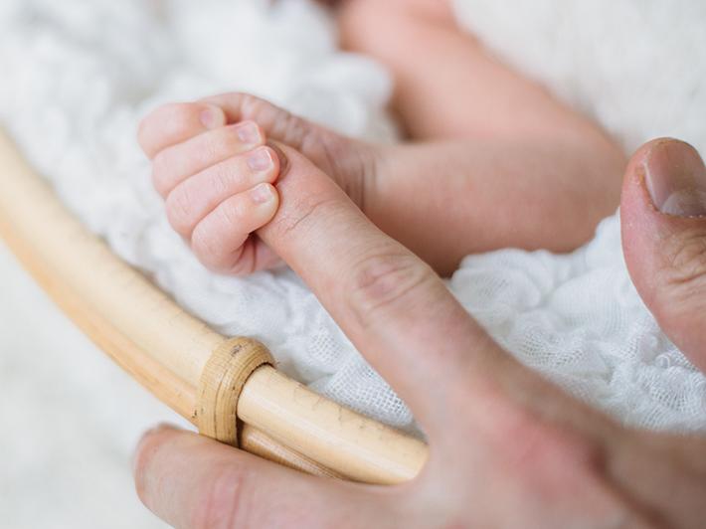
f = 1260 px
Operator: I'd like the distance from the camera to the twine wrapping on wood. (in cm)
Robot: 30.7 cm
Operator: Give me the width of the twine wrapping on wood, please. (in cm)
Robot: 1.0 cm
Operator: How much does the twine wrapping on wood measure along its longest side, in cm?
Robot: 2.6 cm
